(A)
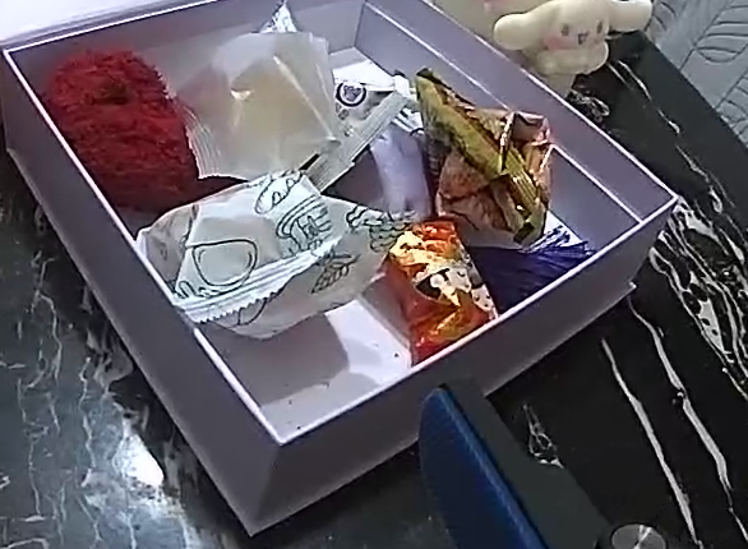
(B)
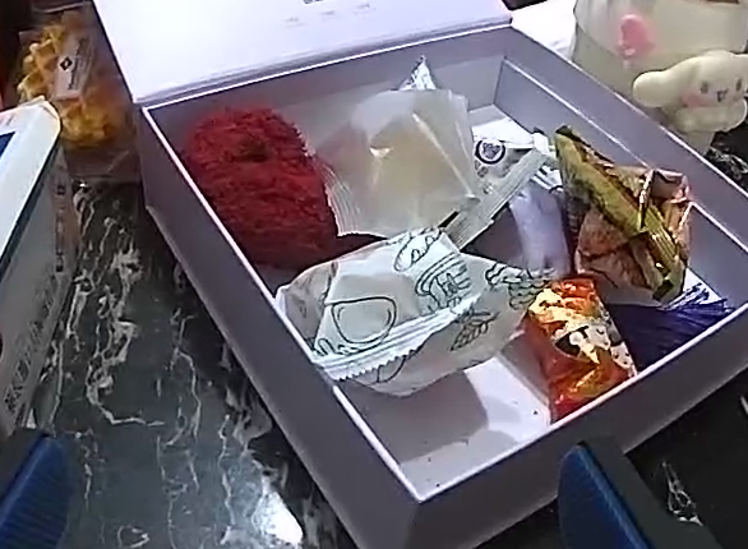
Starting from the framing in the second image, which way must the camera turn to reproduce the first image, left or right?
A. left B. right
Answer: B. right
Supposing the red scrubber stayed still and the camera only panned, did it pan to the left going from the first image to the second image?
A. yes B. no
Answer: A. yes
